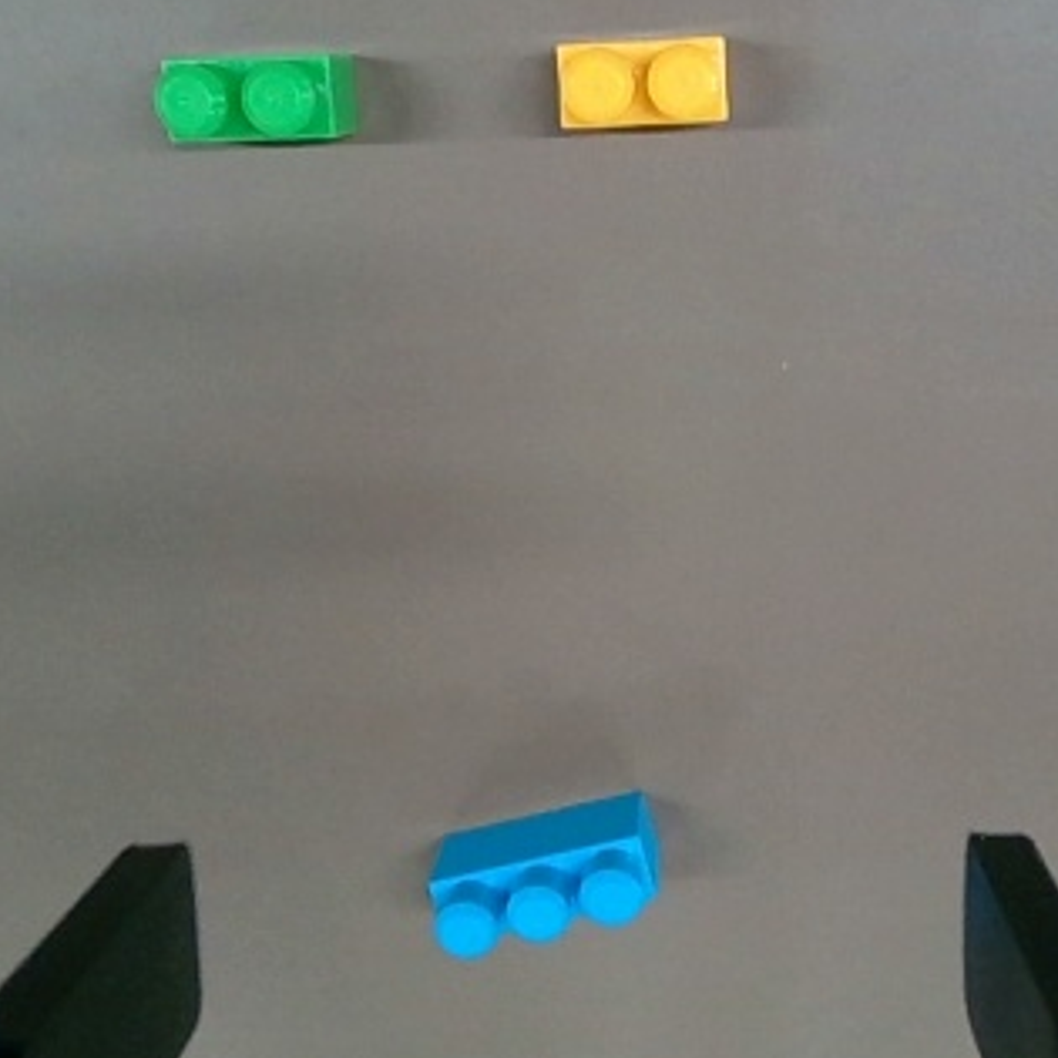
Input: Is the breadth of the yellow block @ (633,78) smaller than 70mm?
Output: yes
Input: Jaw opening for the green plastic brick @ (260,95), in millimetres?
Output: 31mm wide.
Input: Sanity check: how long is the yellow block @ (633,78) really, in millimetres?
Output: It's 59mm long.
Input: In three-dimensional space, how far apart are the yellow block @ (633,78) and the green plastic brick @ (260,95), in millimetres?
Output: They're about 136mm apart.
